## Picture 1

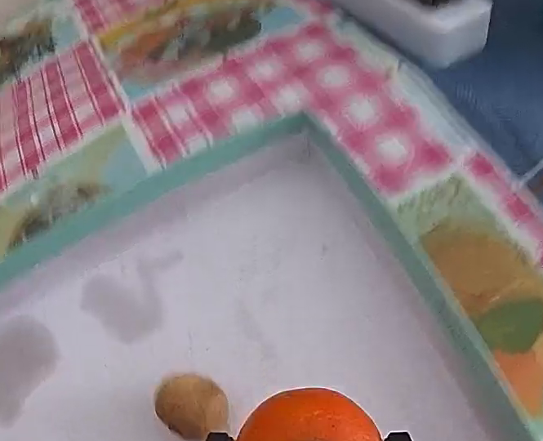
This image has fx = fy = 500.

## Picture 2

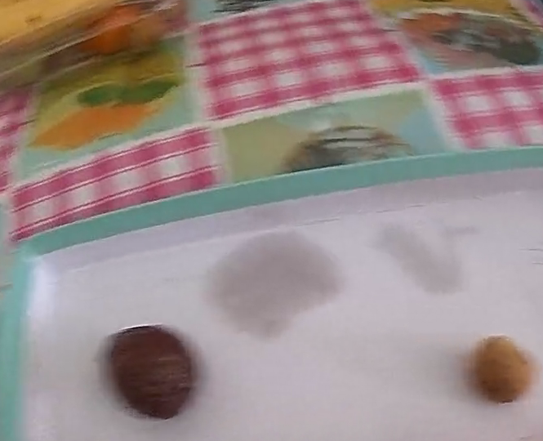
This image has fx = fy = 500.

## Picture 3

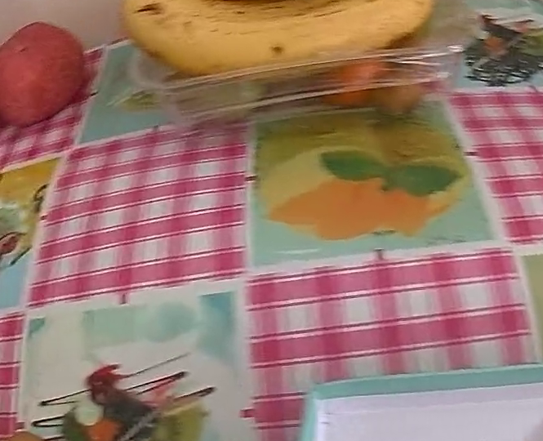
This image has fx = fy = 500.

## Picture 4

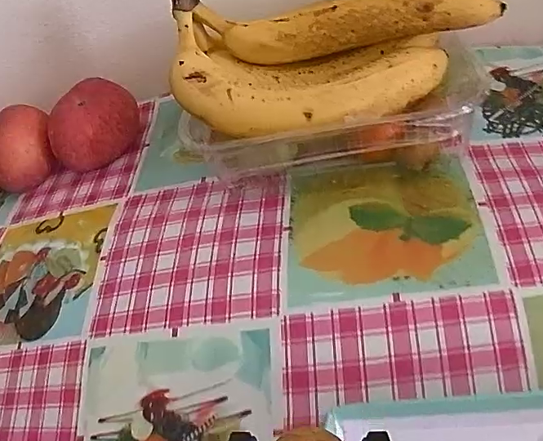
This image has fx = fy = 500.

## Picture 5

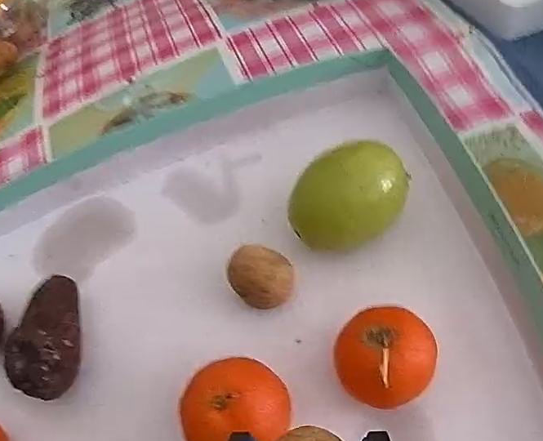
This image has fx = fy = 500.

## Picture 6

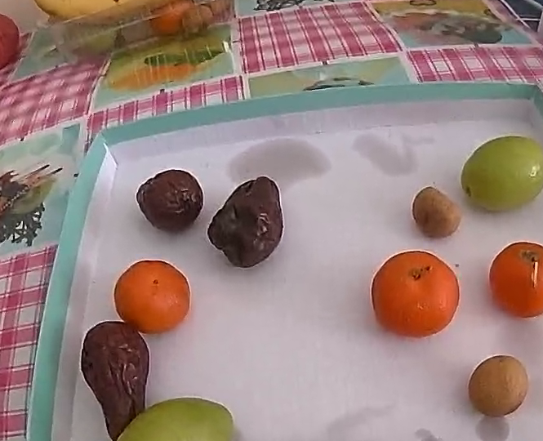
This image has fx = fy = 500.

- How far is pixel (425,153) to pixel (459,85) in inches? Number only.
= 2.1
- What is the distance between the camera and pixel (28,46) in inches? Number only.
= 20.5
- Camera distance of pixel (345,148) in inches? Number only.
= 12.2
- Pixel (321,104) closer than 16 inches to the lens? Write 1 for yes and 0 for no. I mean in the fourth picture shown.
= 1
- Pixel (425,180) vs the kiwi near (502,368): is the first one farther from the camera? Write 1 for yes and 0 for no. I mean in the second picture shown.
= 1
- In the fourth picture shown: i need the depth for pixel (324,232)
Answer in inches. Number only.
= 11.5
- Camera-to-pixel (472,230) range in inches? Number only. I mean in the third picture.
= 8.7
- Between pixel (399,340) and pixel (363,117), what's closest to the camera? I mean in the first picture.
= pixel (399,340)
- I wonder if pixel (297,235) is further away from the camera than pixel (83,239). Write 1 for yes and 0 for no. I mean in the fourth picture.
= 0
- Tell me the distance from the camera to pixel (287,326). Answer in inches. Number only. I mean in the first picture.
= 7.5
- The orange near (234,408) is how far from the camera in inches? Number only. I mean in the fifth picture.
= 5.9
